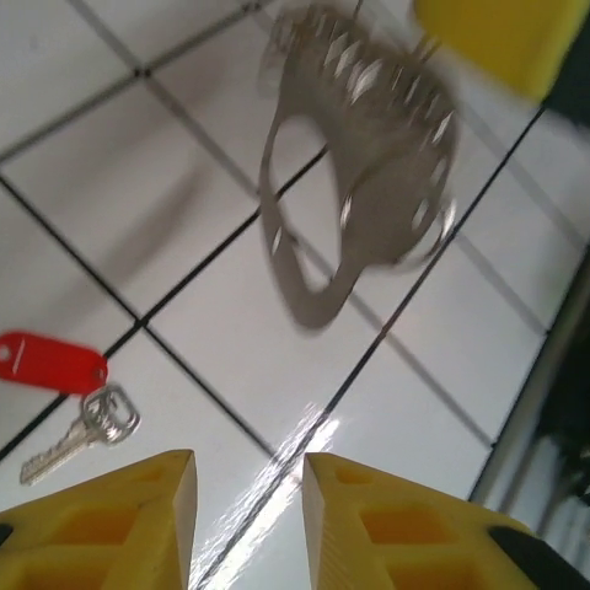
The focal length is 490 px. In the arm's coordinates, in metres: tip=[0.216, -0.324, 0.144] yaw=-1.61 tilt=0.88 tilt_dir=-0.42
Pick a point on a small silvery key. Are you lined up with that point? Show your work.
Small silvery key: pixel (86, 433)
Going straight down, the gripper lands at: (122, 469)
Gap right in the image ≈ -0.017 m
Gap up in the image ≈ 0.014 m
Image right, in the arm's axes = (cos(yaw), sin(yaw)) = (cos(-1.61), sin(-1.61)) = (-0.039, -0.999)
Image up, in the arm's axes = (-sin(yaw), cos(yaw)) = (0.999, -0.039)
Move = gap right × image right + gap up × image up = -0.017 × (-0.039, -0.999) + 0.014 × (0.999, -0.039) = (0.015, 0.016) m
Target = tip + move = (0.216, -0.324) + (0.015, 0.016) = (0.231, -0.308) m
Distance to move = √(0.015² + 0.016²) = 0.022 m
Lined up (within 0.02 m)? 0.022 ≥ 0.02, so no
